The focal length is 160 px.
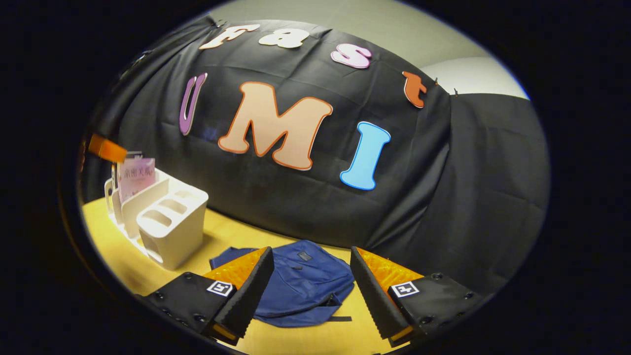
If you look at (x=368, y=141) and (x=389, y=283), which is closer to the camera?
(x=389, y=283)

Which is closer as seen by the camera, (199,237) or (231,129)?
(199,237)

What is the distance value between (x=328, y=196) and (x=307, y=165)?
171 millimetres

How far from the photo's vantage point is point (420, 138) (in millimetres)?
690

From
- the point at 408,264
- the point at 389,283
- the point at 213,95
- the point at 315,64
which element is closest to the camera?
the point at 389,283

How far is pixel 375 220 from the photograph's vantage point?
72.9cm

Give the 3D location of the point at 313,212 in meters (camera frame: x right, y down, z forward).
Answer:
(-0.017, 0.150, 0.663)

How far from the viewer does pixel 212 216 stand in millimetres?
554

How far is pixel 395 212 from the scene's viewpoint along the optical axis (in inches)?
29.14

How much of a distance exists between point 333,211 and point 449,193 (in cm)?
68.5

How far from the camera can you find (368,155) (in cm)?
64.6

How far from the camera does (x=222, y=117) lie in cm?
48.9

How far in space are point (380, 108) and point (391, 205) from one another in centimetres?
54.0

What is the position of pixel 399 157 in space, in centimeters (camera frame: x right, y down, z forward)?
(39.3, -13.5, 68.5)

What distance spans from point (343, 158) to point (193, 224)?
582 millimetres

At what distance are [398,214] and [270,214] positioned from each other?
63.4 cm

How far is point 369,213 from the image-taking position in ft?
2.331

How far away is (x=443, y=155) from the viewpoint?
721 millimetres

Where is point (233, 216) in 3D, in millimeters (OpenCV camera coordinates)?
(-370, 171, 610)

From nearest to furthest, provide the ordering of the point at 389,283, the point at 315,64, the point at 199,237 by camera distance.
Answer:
the point at 389,283
the point at 199,237
the point at 315,64

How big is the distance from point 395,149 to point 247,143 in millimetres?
653

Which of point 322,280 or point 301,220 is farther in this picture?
point 301,220

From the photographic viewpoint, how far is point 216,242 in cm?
41.7
